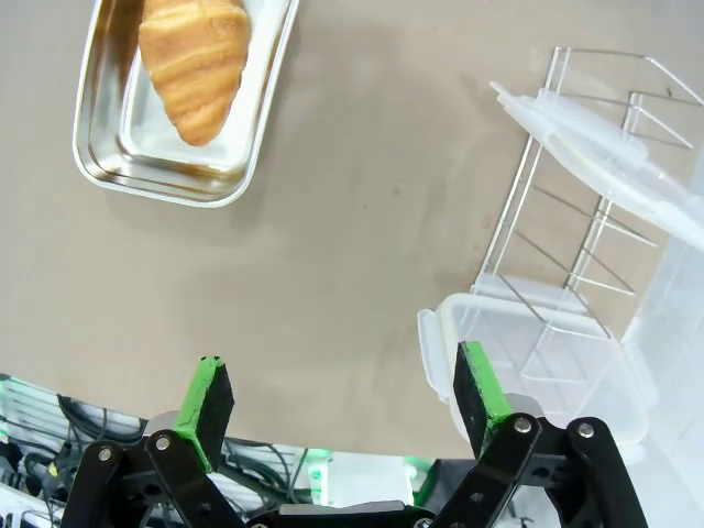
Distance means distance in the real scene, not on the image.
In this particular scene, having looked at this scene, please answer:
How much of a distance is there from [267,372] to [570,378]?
0.265 metres

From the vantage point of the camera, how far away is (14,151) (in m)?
0.248

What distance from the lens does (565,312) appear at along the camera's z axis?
32.4cm

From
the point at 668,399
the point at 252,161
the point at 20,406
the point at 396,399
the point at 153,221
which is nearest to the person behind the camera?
the point at 252,161

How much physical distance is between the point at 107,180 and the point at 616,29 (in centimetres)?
40.6

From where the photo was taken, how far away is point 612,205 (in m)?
0.301

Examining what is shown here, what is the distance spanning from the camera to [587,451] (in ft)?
0.257

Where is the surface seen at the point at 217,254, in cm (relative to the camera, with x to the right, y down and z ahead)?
(-10.7, -1.4, 30.6)

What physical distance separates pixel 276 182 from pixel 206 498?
24.1 centimetres

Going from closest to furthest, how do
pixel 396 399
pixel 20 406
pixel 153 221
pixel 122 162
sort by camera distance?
pixel 122 162 < pixel 153 221 < pixel 396 399 < pixel 20 406

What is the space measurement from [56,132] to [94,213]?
7.8 cm

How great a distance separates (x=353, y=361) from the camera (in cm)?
36.0

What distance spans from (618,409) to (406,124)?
0.915 ft

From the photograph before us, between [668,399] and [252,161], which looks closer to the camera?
[252,161]

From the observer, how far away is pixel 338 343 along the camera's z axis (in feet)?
1.149

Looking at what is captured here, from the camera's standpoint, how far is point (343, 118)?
10.48 inches

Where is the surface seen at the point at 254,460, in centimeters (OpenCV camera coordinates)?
(-16.7, 32.3, 62.2)

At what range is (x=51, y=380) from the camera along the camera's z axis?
36.1 centimetres

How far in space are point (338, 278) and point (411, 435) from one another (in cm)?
21.0

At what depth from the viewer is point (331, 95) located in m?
0.258

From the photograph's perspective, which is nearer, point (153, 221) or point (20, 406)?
point (153, 221)

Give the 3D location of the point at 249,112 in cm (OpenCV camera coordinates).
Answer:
(-7.2, -11.2, 26.0)

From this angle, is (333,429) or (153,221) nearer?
(153,221)
